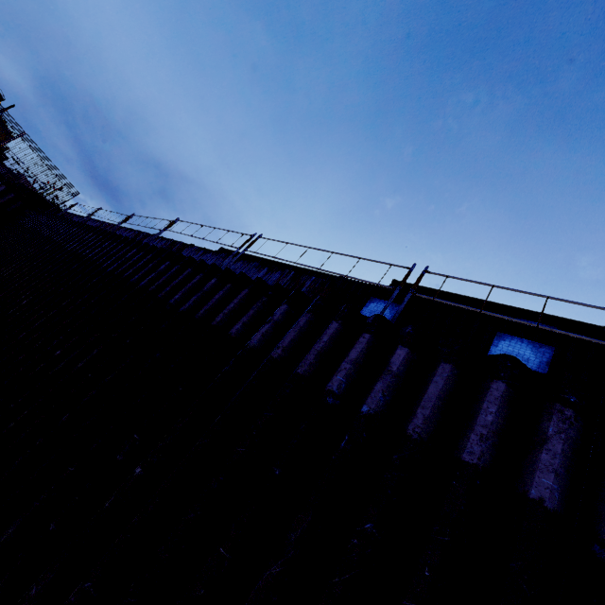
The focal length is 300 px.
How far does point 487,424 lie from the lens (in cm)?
278

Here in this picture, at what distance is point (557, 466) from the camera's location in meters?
2.43

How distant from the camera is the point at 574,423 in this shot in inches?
103

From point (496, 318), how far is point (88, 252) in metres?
11.7

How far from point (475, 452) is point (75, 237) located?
14.0 meters

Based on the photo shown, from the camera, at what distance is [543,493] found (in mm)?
2342

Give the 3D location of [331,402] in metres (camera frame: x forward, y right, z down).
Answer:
(3.48, 0.33, 1.15)

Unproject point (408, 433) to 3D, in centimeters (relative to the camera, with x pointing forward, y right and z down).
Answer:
(295, 104, 128)

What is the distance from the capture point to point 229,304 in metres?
5.34

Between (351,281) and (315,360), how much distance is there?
191 inches

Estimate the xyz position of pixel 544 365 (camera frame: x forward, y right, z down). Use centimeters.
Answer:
(533, 425, 111)

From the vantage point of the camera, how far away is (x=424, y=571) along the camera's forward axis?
7.42 ft

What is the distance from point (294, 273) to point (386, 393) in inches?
260

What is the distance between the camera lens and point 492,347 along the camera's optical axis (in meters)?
5.85

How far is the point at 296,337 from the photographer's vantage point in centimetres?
433

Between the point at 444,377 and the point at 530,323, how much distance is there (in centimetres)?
146

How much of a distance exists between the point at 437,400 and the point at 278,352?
2071 millimetres

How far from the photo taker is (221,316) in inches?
204
